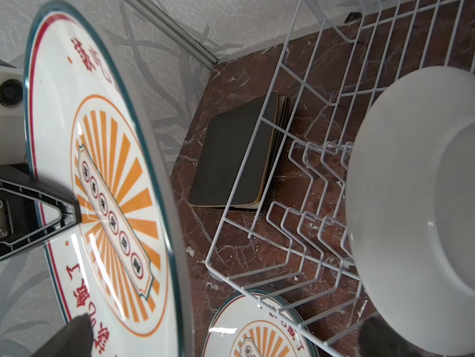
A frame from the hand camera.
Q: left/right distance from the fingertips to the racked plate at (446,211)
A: Right 14.7 cm.
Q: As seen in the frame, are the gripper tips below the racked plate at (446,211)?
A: Yes.
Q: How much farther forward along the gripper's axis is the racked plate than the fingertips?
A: 8.7 cm.
